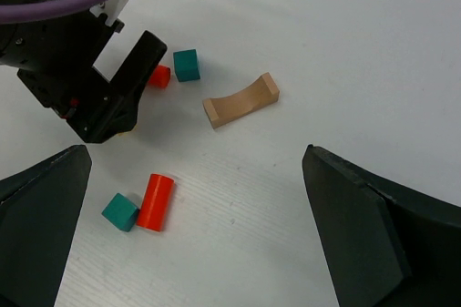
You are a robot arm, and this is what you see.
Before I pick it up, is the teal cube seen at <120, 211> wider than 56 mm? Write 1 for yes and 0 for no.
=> 0
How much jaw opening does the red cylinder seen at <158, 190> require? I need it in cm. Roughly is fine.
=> Approx. 2 cm
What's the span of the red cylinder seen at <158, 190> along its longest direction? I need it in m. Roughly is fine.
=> Approx. 0.05 m
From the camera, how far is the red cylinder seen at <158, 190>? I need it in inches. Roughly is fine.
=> Approx. 13 in
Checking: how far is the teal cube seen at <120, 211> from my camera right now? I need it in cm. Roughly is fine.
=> Approx. 33 cm
